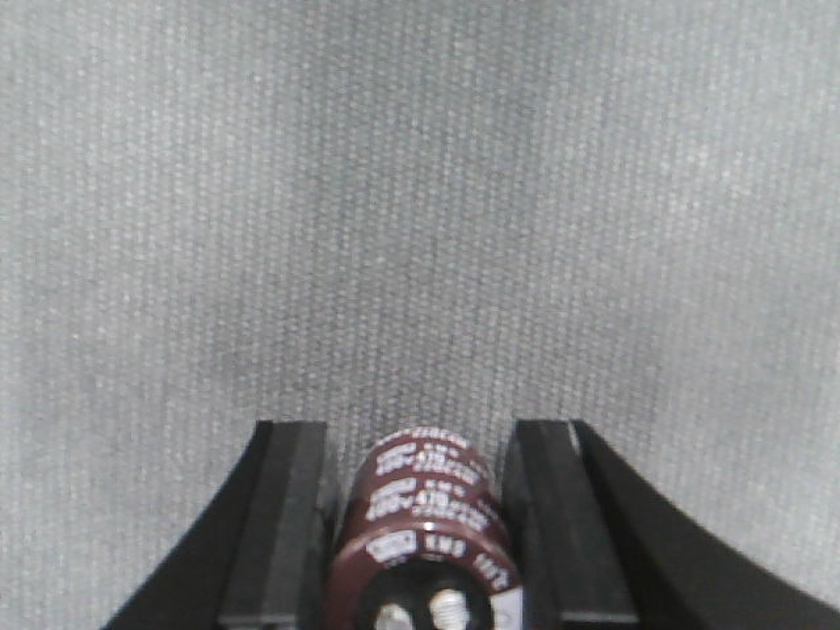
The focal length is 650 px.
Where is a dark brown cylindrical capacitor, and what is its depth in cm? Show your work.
Location: (421, 561)
Edges: (343, 528), (504, 528)
Span in the image = 504 - 343 = 161 px
Real span: about 2.3 cm
Distance from the camera = focal length * real span / span in the image = 650 * 2.3 / 161 = 9.3 cm
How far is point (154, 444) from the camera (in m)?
0.142
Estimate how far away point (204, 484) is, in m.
0.143
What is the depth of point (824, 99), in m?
0.130
